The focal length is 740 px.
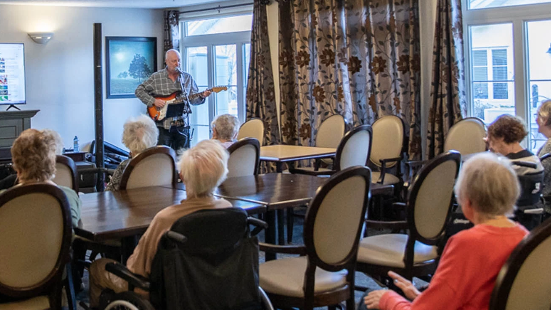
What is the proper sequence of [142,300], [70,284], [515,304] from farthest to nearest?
[70,284], [142,300], [515,304]

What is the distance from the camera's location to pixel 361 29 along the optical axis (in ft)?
24.3

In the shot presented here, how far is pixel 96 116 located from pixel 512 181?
6797mm

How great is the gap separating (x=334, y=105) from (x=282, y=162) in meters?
1.74

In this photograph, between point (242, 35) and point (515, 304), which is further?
point (242, 35)

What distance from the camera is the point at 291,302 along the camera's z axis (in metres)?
3.16

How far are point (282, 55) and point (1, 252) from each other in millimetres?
5635

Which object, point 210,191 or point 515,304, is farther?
point 210,191

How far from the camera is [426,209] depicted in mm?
3531

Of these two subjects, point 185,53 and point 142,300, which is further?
point 185,53

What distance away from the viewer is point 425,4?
22.9ft

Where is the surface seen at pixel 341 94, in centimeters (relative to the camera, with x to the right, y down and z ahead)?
(67, -62, 762)

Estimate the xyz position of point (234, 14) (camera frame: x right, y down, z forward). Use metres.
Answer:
(-0.50, -1.68, 8.93)

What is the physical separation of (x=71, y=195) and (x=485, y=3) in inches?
184

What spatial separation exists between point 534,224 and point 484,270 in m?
2.38

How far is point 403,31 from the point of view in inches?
277

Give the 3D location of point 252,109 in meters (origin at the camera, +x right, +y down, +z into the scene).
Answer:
(-0.26, -0.51, 8.51)

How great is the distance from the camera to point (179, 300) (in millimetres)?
2612

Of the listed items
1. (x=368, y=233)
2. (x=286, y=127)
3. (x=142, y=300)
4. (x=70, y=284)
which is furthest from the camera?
(x=286, y=127)

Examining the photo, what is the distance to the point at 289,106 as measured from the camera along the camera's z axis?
323 inches

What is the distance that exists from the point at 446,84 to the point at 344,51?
126 cm

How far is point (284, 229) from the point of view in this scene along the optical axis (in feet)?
21.8

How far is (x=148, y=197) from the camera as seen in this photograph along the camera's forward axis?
3.95 meters
